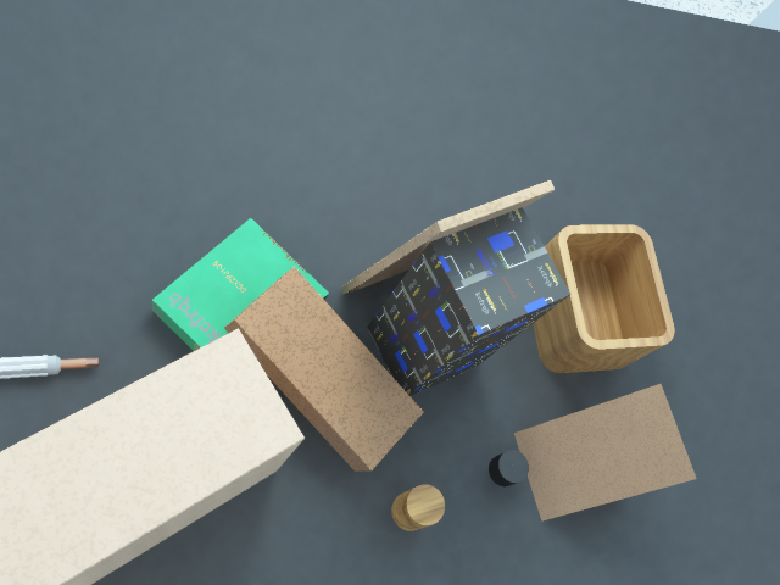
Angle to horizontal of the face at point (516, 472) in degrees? ~0°
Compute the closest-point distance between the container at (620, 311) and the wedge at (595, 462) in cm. ~4.3 centimeters
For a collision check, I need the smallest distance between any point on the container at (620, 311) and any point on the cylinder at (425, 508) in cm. ~18.7 centimeters
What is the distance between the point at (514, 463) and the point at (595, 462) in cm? ~7.2 centimeters
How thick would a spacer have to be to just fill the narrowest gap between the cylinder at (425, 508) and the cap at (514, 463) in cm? ~6.8 centimeters
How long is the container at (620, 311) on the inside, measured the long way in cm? ~10.8 centimeters
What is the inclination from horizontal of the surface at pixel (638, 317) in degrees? ~90°
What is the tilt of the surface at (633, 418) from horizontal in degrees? ~50°
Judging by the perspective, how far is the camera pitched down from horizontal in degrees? ~64°
